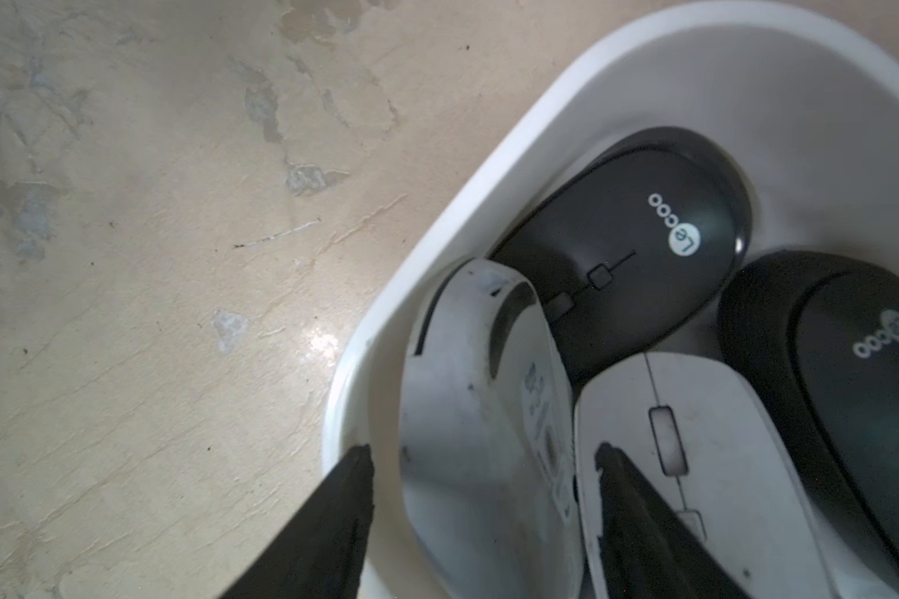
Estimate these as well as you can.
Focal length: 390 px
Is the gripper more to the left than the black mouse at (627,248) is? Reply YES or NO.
YES
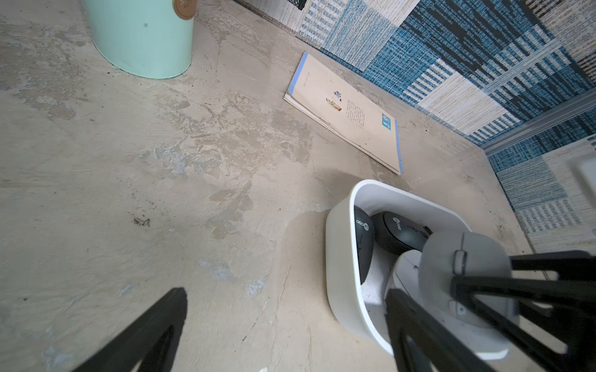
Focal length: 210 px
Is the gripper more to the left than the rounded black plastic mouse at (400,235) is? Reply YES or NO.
YES
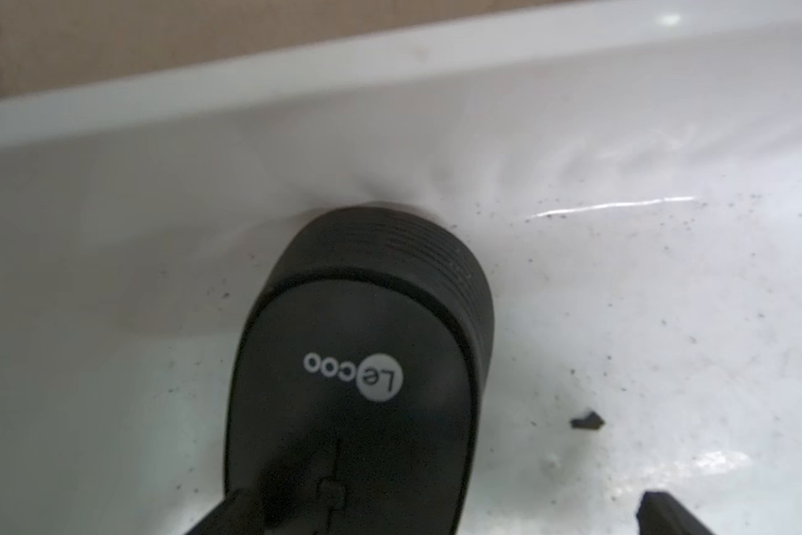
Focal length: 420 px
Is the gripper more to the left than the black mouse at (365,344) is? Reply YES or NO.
NO
